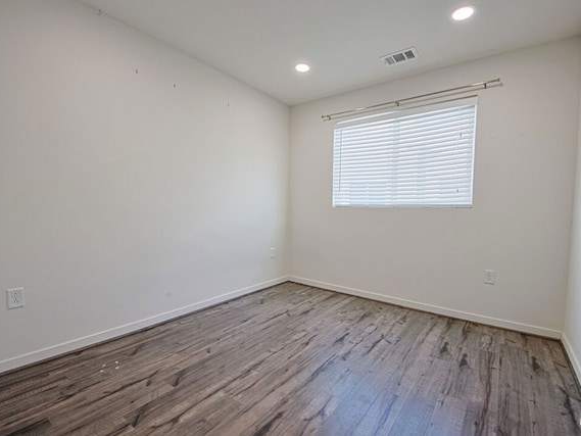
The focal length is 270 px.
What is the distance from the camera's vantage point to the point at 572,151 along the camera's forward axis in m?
2.15

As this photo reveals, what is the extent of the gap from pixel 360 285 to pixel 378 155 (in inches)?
63.8

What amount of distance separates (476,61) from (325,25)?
1.55 m

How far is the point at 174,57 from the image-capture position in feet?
8.72

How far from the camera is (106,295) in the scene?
2295mm

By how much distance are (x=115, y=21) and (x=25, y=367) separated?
2615 millimetres

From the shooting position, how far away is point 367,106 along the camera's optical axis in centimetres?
329

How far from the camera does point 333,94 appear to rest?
356 cm

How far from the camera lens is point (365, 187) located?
11.1 ft

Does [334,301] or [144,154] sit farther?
[334,301]

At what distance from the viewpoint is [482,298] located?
2578 mm

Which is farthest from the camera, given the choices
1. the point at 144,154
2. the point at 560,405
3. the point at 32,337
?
the point at 144,154

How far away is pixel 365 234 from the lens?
3.37 m

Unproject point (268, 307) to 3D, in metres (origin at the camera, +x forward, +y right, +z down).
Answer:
(3.04, -0.24, 0.99)

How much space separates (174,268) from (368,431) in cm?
213

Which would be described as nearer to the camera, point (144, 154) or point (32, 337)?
point (32, 337)

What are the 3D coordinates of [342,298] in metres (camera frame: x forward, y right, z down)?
(3.39, 0.65, 1.00)

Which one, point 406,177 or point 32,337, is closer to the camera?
point 32,337

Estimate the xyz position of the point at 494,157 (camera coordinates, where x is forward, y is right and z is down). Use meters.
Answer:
(2.47, 1.91, -0.56)

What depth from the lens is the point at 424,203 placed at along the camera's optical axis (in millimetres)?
2915

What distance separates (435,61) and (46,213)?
354 cm

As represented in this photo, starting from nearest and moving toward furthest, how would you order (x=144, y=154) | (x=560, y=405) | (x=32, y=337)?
(x=560, y=405) < (x=32, y=337) < (x=144, y=154)

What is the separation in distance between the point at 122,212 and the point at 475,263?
3255 millimetres
